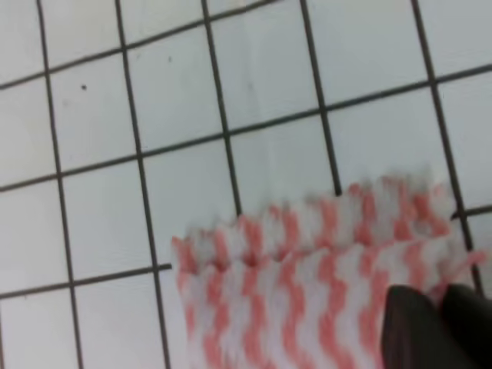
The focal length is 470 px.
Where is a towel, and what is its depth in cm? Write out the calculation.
Pixel: (307, 261)
Edge pixels: (186, 323), (464, 251)
Span in the image = √((464 − 186)² + (323 − 251)²) = 287 px
Actual span ≈ 10.6 cm
Depth = focal length × actual span / span in the image = 470 × 10.6 / 287 = 17.4 cm
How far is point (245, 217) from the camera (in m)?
0.202
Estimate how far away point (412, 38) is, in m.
0.184
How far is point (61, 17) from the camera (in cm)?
23.9
